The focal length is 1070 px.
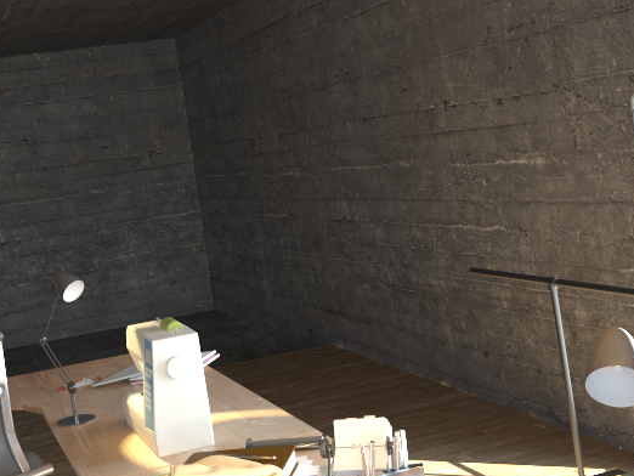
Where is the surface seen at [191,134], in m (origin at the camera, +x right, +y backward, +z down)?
(-1.18, -9.95, -0.97)

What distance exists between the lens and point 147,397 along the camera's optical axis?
253 cm

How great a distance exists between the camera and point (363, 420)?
6.81 feet

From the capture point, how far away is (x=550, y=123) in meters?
4.51

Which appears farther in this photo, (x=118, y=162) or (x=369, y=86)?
(x=118, y=162)

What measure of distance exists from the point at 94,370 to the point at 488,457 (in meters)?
1.81

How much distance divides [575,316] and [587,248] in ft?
1.09

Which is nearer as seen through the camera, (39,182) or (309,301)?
(309,301)

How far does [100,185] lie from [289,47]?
10.7 feet

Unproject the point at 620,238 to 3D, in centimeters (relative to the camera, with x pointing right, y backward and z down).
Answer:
(115, -424, 0)

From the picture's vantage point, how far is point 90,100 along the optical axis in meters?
9.68

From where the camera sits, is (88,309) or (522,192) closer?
(522,192)

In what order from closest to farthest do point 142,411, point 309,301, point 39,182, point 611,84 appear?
point 142,411 → point 611,84 → point 309,301 → point 39,182

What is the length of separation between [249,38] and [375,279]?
2.39 meters

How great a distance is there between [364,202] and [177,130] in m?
3.98

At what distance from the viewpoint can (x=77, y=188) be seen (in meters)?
9.67

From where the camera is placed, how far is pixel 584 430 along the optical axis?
4.72m

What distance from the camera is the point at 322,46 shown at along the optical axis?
6632 millimetres

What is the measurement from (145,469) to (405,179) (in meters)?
3.67

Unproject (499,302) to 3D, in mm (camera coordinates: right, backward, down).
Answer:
(850, -5176, 297)

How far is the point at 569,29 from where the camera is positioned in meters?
4.27

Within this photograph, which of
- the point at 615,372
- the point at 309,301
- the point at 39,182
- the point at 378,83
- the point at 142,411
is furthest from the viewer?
the point at 39,182

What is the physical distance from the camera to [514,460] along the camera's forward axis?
451 centimetres
